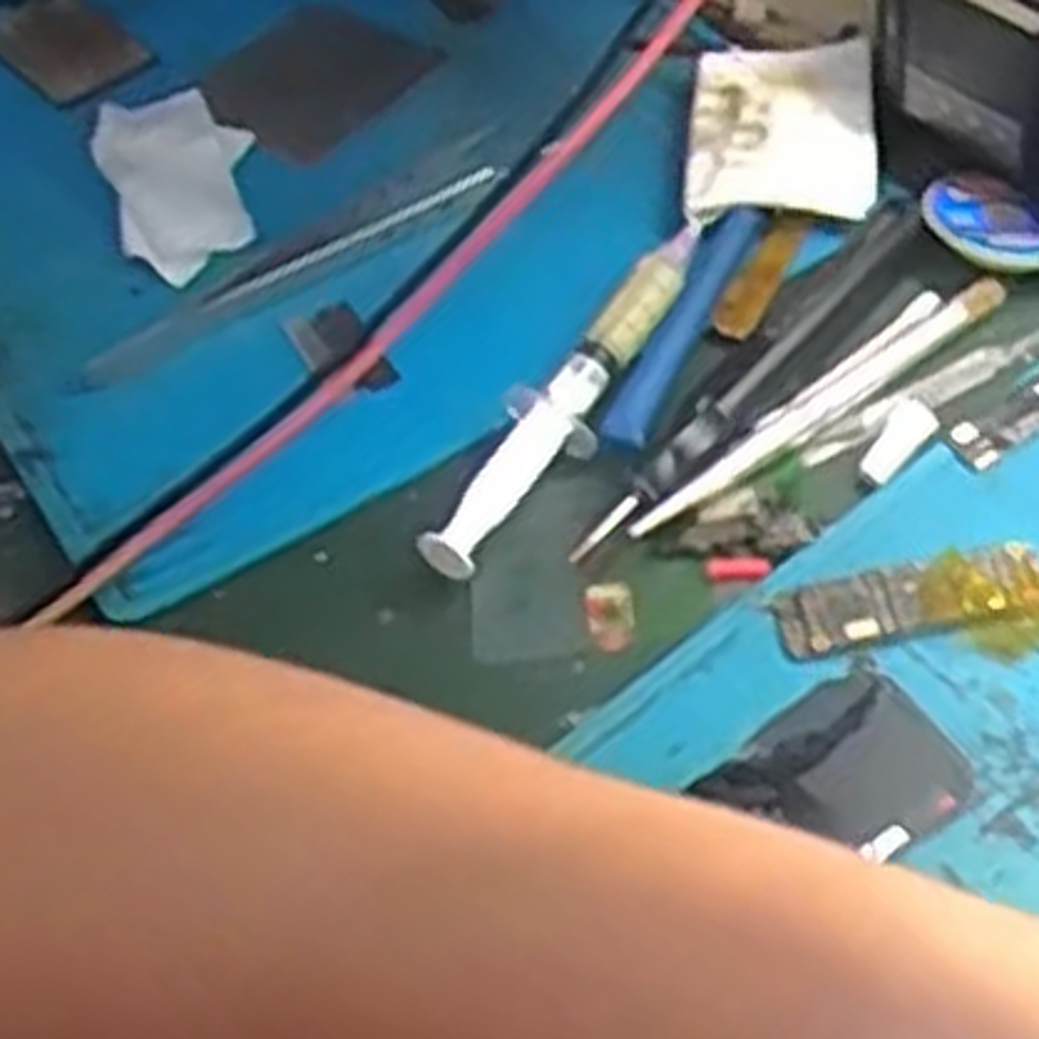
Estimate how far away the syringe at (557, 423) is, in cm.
45.7
